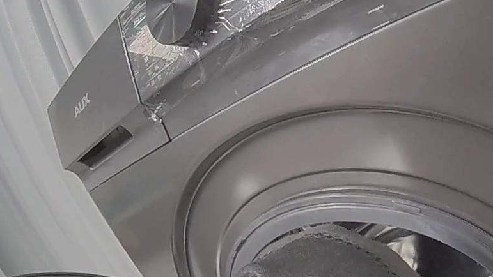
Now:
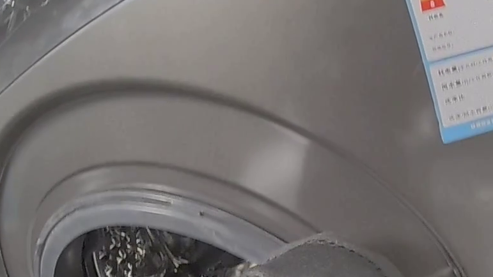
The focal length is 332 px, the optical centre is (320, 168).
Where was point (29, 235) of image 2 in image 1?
[226, 232]
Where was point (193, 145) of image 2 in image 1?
[417, 154]
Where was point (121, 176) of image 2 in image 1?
[340, 179]
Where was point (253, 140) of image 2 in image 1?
[473, 150]
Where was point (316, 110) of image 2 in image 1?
out of view
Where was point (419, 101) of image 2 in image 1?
out of view
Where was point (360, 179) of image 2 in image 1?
out of view
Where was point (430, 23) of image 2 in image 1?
out of view
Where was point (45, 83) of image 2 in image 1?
[274, 102]
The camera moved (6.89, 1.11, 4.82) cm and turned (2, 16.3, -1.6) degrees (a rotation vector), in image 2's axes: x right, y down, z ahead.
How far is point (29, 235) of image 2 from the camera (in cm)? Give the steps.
In image 1: (226, 232)
Lens distortion: too large to triangulate
Depth by eye ≈ 22.4 cm
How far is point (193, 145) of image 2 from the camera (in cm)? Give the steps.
In image 1: (417, 154)
Lens distortion: too large to triangulate
Depth by eye ≈ 17.1 cm
